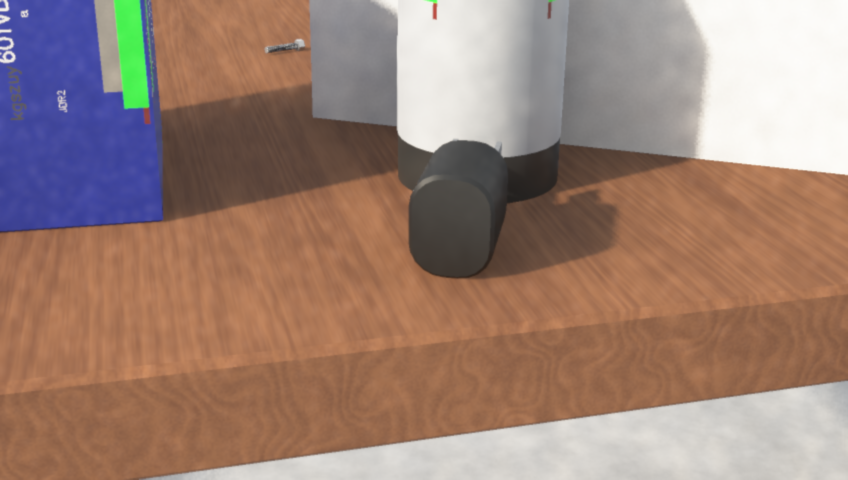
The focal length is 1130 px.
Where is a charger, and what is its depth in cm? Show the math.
Location: (458, 209)
Endpoints: (452, 277), (462, 140)
Size in the image = √((462 − 452)² + (277 − 140)²) = 137 px
Physical size ≈ 3.8 cm
Distance = focal length × physical size / size in the image = 1130 × 3.8 / 137 = 31.3 cm
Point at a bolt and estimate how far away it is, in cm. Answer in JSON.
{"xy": [284, 47], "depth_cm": 50.3}
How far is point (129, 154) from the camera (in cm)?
31.6
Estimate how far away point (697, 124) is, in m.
0.38
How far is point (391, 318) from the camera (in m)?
0.27
